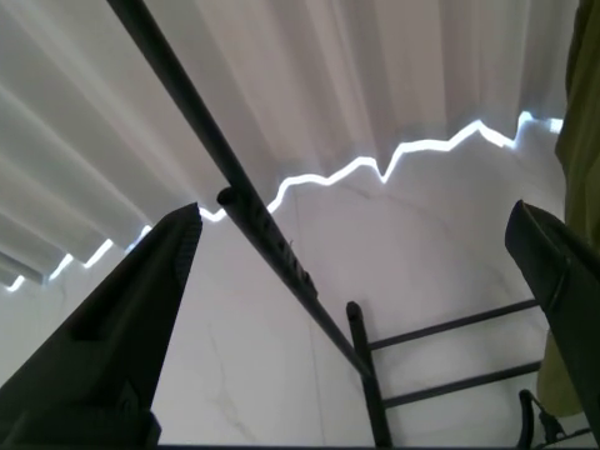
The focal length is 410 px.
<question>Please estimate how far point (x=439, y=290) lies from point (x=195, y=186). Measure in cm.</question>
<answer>85.8 centimetres or so.</answer>
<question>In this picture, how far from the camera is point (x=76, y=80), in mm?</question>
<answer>1045 millimetres or so.</answer>
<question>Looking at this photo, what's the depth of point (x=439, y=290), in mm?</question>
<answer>Its depth is about 1074 millimetres.</answer>
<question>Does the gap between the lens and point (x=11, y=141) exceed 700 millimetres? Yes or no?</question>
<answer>Yes</answer>
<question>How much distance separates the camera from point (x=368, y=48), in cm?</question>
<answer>104.9 centimetres.</answer>
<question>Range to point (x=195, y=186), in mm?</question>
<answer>The camera is 1403 millimetres from point (x=195, y=186).</answer>
